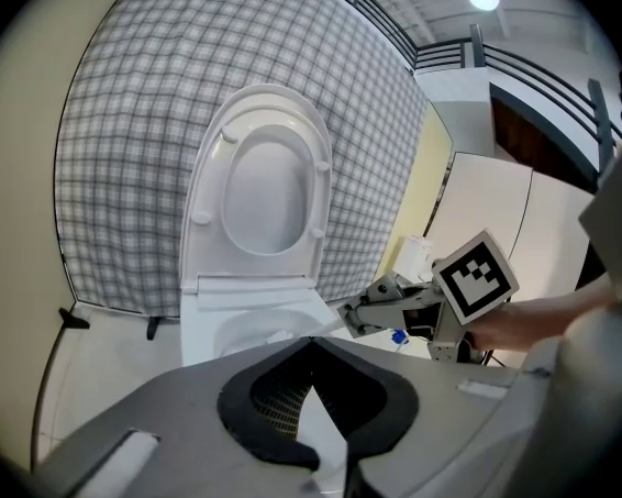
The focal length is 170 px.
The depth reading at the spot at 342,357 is 7 centimeters.
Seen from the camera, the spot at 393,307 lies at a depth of 19 centimeters.
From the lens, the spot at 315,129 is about 38 centimeters away.
